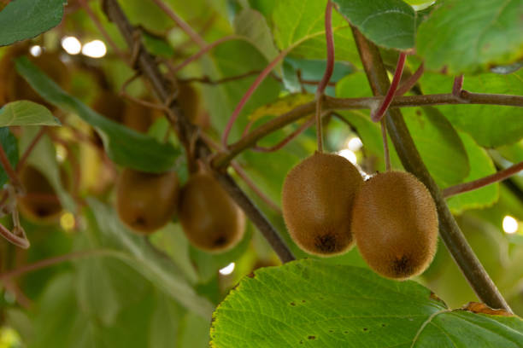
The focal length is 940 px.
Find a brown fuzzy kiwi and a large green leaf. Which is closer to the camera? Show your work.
Brown fuzzy kiwi: pixel (396, 224), depth ≈ 52.8 cm
Large green leaf: pixel (108, 129), depth ≈ 71.4 cm
Depths: 52.8 < 71.4
Closer to the camera: brown fuzzy kiwi
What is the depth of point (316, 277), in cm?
56.4
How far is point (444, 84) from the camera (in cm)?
61.9
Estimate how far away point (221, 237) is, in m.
0.734
